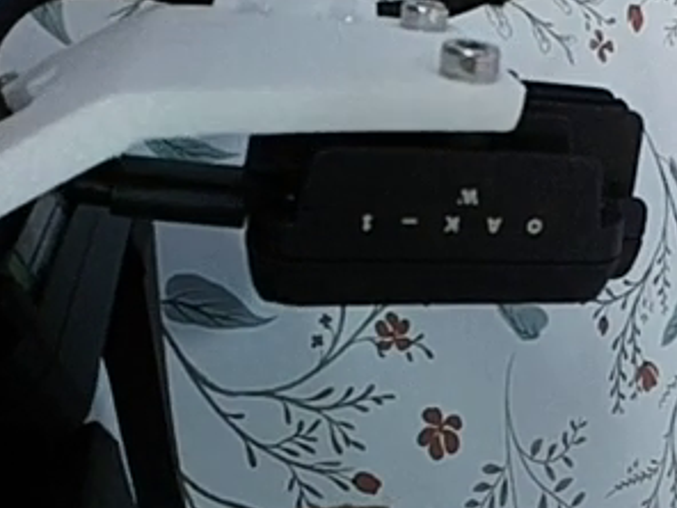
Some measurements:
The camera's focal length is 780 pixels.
**How far away from the viewer does the spot at pixel (339, 149) sit?**
8.4 cm

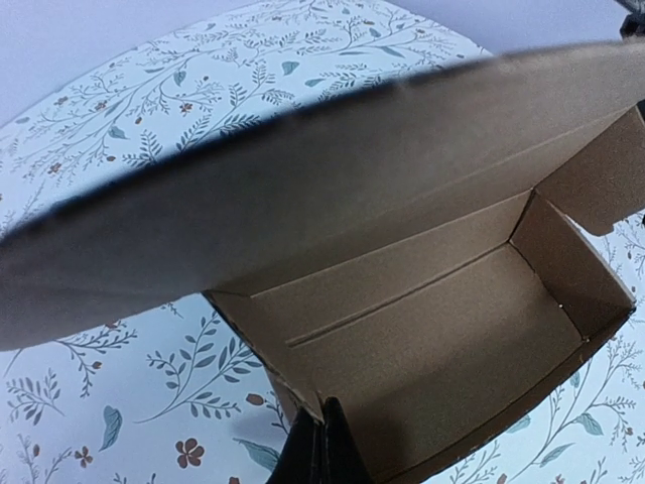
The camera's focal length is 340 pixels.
**How far away from the viewer does the spot at pixel (224, 107) sit?**
29.2 cm

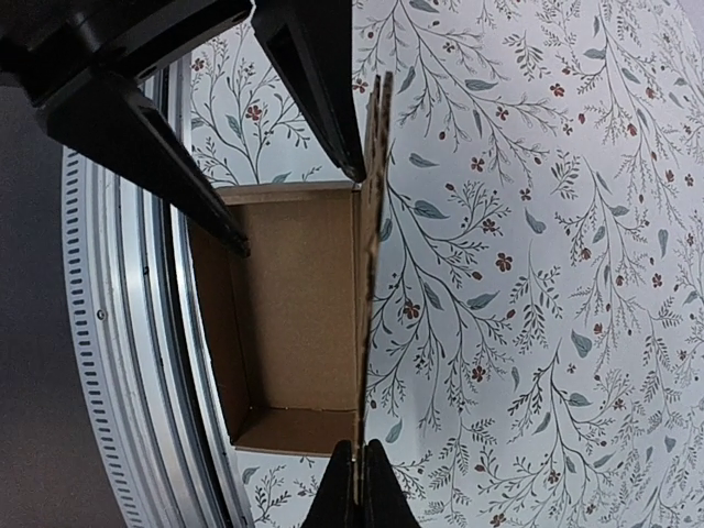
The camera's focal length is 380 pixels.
**How far away from the viewer does the spot at pixel (58, 254) sit?**
32.6 cm

